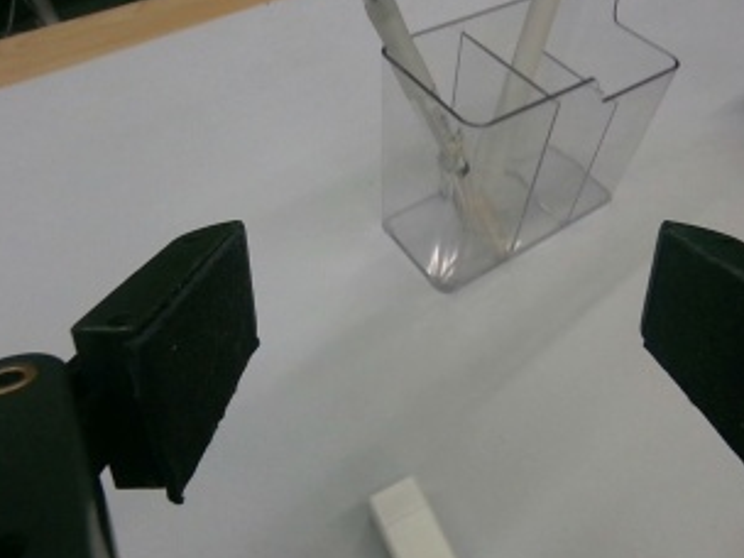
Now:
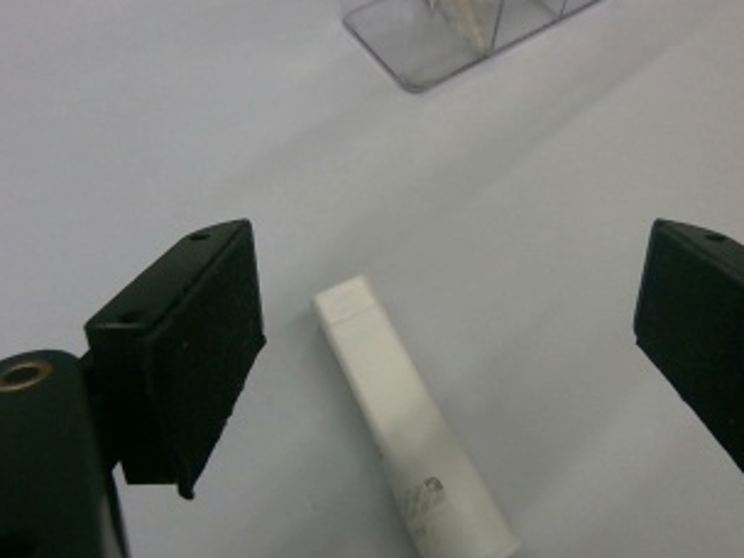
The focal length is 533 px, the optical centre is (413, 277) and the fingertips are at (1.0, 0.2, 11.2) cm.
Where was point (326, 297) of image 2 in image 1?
[381, 499]
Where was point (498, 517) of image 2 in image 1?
out of view
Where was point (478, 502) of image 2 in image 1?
out of view
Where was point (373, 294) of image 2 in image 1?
[421, 495]
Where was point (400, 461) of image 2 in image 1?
out of view
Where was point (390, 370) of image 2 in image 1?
out of view
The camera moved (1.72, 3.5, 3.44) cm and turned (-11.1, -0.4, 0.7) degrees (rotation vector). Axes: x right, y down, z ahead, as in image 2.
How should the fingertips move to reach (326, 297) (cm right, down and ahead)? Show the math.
In image 1: (381, 499)
Lens distortion: small
Without the rotation = (381, 499) rotated by (11.1, 0.4, -0.7) degrees = (388, 386)
Shift in y = 386 - 297 = 89 px
Pixels from centre = 386 - 277 = 109 px
Depth = (focal length * move down - pixels from centre * move ahead) / shift = (533 * 3.5 - 109 * 3.44) / 89 = (1865.5 - 374.96) / 89 = 1490.54 / 89 = 16.7 cm
Right of the camera = (x - centre x) * depth / focal length = (326 - 413) * 16.7 / 533 = -2.7 cm
Down from the camera = (y - centre y) * depth / focal length = (297 - 277) * 16.7 / 533 = 0.6 cm
Offset = (right, down, depth) - fingertips = (-2.7, 0.6, 16.7) - (1.0, 0.2, 11.2) = (-3.7, 0.4, 5.5) cm
Between the fingers? no
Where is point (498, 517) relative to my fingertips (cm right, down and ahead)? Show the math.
In image 1: out of view, so can't triangulate
Estimated depth ≈ 14.0 cm
Right of the camera = (x - centre x) * depth / focal length = (498 - 413) * 14.0 / 533 = 2.2 cm
Down from the camera = (y - centre y) * depth / focal length = (517 - 277) * 14.0 / 533 = 6.3 cm
Offset = (right, down, depth) - fingertips = (2.2, 6.3, 14.0) - (1.0, 0.2, 11.2) = (1.2, 6.1, 2.8) cm
Between the fingers? no
